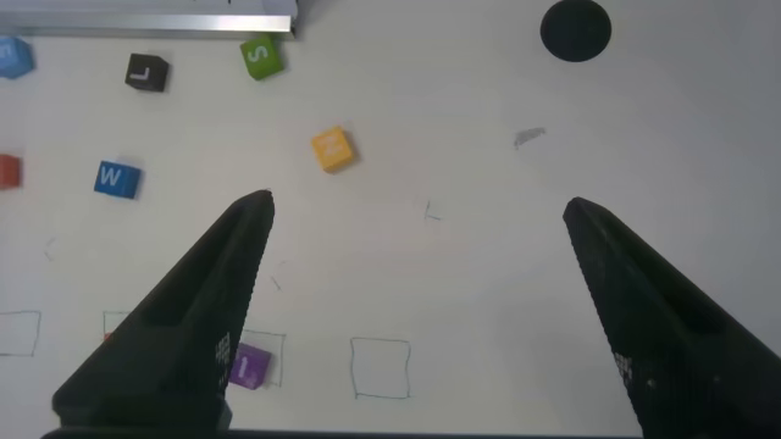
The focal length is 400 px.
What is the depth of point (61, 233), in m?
0.37
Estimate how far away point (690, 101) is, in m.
0.33
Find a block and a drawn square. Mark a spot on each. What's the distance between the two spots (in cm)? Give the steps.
Block: at (144, 78), depth ≈ 36.2 cm
Drawn square: at (381, 355), depth ≈ 33.3 cm
Offset in the image plane ≈ 32.8 cm
Depth offset = 36.2 − 33.3 = 2.9 cm
Straight-line distance = √(offset in the image plane² + depth offset²) = √(32.8² + 2.9²) = 32.9 cm
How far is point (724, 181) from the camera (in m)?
0.32
